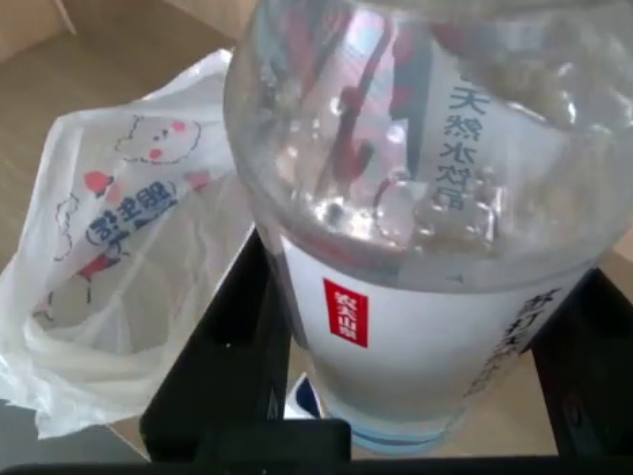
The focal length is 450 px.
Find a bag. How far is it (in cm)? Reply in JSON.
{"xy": [138, 224], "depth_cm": 48.5}
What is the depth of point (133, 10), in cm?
66.6
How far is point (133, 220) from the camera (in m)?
0.483
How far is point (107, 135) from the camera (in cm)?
43.9
